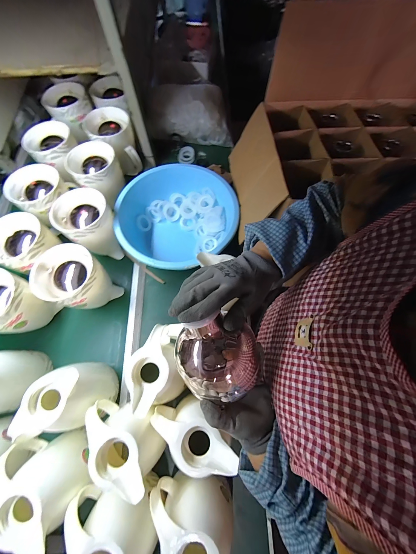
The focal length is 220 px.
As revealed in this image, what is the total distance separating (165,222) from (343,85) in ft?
2.621

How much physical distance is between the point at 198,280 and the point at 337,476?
252 mm

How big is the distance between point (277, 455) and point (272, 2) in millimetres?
2244

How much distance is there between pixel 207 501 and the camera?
424 mm

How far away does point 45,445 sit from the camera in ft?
1.666

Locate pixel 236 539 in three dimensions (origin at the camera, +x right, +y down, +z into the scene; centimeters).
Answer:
(6.7, 60.6, 51.0)

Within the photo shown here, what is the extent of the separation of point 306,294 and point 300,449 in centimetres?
19.0

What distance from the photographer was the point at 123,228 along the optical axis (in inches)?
26.09

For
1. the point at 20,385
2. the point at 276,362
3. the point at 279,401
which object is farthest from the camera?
the point at 20,385

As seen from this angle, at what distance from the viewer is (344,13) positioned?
52.3 cm

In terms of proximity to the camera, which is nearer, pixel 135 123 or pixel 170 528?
pixel 170 528

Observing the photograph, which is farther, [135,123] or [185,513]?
[135,123]

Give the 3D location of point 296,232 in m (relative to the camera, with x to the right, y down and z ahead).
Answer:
(0.137, -0.069, 0.342)

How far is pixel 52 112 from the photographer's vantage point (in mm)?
797

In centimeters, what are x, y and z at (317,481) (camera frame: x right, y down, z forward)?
(11.4, 21.3, 23.0)

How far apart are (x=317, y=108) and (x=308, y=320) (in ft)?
2.452

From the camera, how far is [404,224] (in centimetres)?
23.7

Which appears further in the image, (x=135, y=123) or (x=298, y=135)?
(x=135, y=123)

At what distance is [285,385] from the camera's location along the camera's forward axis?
293 millimetres

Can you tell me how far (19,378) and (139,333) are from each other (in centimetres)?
28.0

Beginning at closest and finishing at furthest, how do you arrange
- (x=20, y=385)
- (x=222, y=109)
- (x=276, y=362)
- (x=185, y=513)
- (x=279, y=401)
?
(x=279, y=401) < (x=276, y=362) < (x=185, y=513) < (x=20, y=385) < (x=222, y=109)

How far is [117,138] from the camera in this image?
75.1 cm

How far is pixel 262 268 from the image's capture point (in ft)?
1.052
